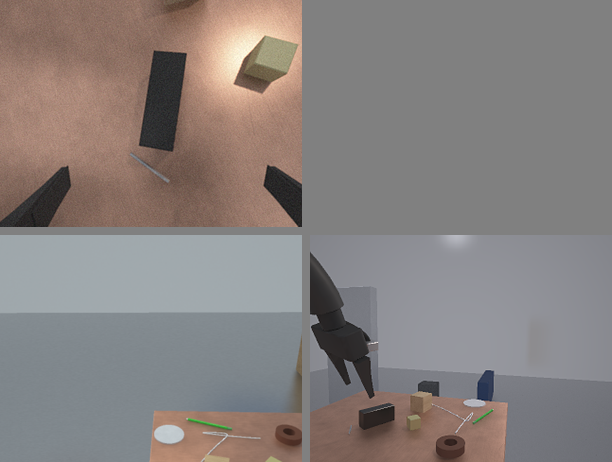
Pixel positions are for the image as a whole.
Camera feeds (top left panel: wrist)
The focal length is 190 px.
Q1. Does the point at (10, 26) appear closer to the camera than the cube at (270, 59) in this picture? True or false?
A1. False

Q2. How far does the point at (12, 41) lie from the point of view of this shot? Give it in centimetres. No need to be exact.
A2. 27 centimetres

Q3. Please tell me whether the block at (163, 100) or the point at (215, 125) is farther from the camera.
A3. The point at (215, 125)

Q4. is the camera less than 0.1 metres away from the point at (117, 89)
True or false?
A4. False

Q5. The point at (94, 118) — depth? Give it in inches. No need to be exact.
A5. 9 inches

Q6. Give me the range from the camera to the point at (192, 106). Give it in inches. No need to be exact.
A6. 9 inches

